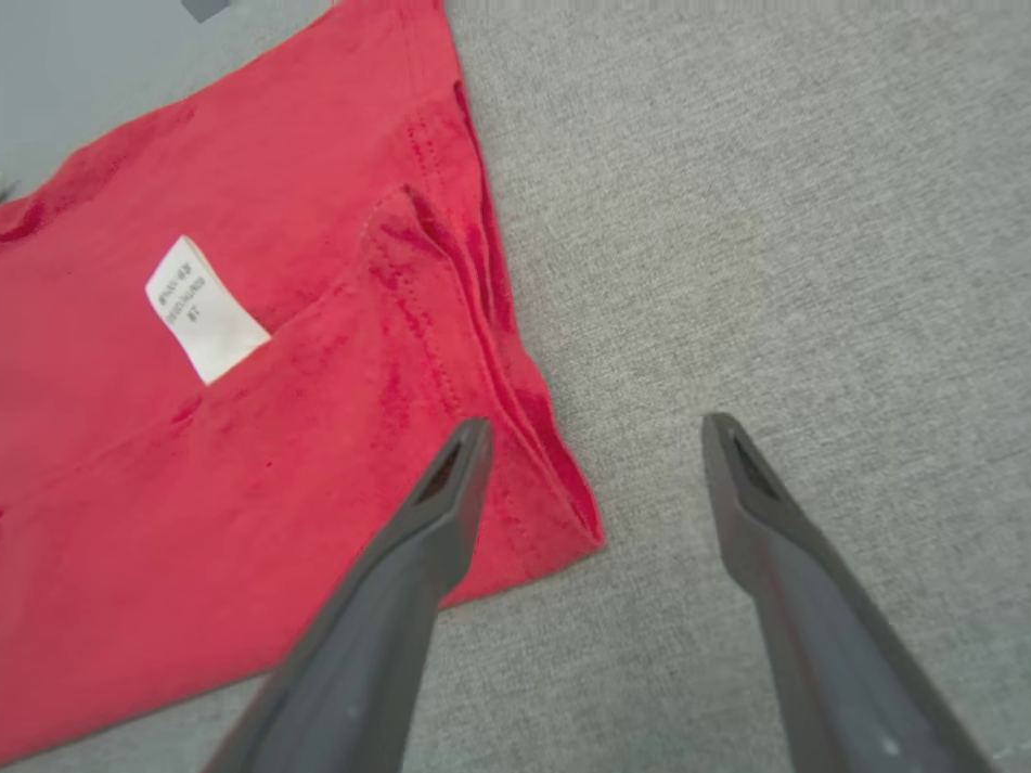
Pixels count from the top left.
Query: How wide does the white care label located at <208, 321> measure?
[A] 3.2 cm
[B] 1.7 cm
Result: A
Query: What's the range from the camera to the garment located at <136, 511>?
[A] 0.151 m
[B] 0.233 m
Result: A
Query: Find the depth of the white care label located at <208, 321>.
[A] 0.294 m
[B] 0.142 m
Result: B
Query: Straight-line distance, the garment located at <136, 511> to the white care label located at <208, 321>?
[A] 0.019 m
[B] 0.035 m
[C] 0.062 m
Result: C
